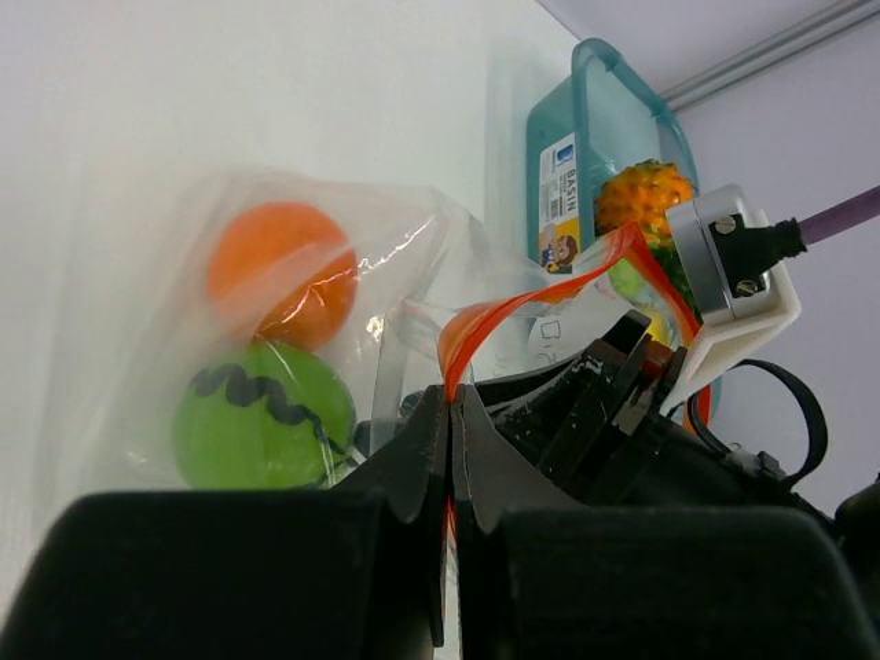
Provide the 3D position vector of the orange ball in the camera's frame, axes x right, y down, z forward, in mm. [-108, -52, 311]
Provide the 3D position vector of the dark squiggle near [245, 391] in the camera's frame, axes x right, y down, z forward, in mm. [-102, 31, 272]
